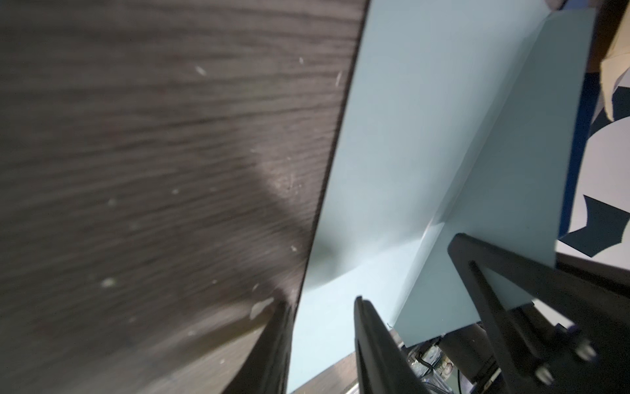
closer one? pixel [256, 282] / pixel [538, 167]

pixel [256, 282]

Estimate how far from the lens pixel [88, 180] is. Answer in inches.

1.5 inches

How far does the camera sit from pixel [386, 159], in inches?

3.0 inches

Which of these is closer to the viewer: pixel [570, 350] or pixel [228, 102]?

pixel [228, 102]

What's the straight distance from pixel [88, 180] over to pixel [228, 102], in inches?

1.1 inches

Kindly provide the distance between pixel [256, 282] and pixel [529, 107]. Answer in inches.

5.0 inches

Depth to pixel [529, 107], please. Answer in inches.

3.7 inches

